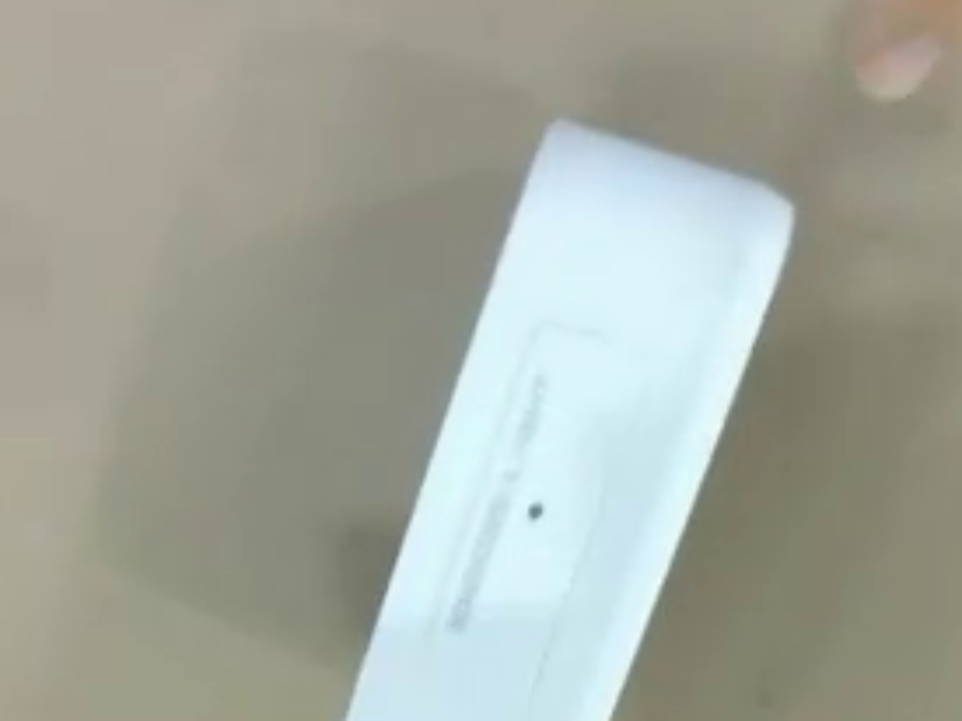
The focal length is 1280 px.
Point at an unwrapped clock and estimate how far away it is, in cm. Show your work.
Position in the image: (568, 481)
Endpoints: (434, 443), (684, 533)
Size in pixels = sqrt((684 - 434)^2 + (533 - 443)^2) = 266 px
Actual size ≈ 4.7 cm
Depth = focal length * actual size / size in pixels = 1280 * 4.7 / 266 = 22.6 cm
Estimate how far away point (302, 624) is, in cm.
30.5
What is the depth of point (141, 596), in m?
0.304
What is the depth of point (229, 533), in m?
0.300
